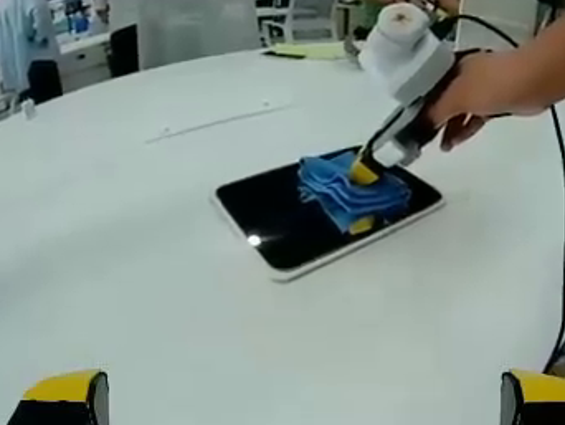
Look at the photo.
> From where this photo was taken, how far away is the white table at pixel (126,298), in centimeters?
29.0 centimeters
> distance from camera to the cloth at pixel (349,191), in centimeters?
37.3 centimeters
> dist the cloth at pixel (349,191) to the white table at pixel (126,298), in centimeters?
25.2 centimeters
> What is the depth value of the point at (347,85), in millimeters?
779 millimeters
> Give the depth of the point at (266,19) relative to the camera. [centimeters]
287.4 centimeters
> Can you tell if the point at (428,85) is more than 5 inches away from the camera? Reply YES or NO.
YES
